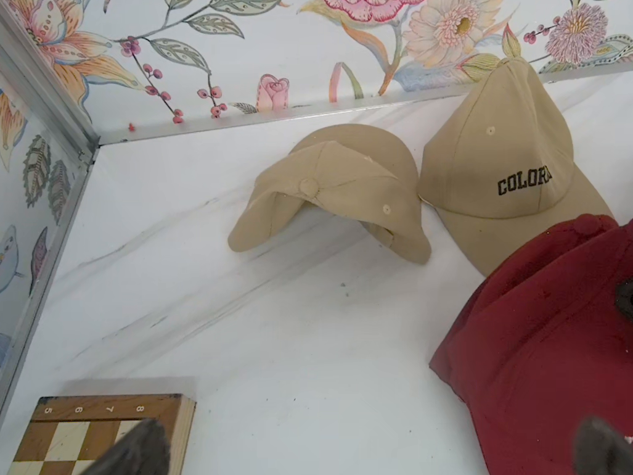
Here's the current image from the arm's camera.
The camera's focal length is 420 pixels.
Prompt: If the camera wanted to lean toward the lettered tan cap at 497,154, which way would it lean, right or left?
Response: right

Prompt: Is it accurate to tell a viewer of this photo that the folded tan cap at 337,187 sits on the left side of the lettered tan cap at 497,154?
Response: yes

